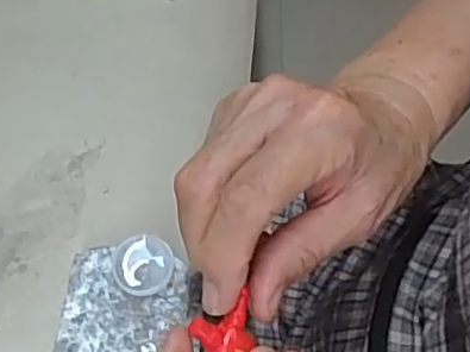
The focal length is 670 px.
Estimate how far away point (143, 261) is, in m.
0.289
